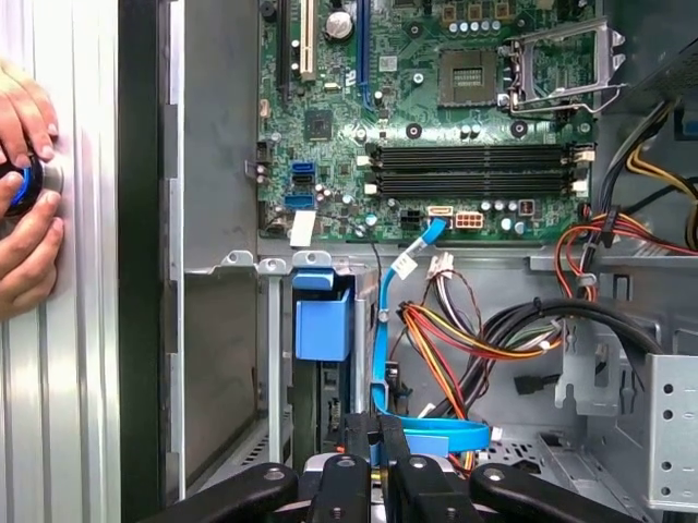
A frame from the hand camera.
viewer distance to the motherboard at (436, 121) - 0.32m
point (602, 379) z-depth - 0.26m
3D distance between point (82, 186) and the motherboard at (436, 121) - 0.31m
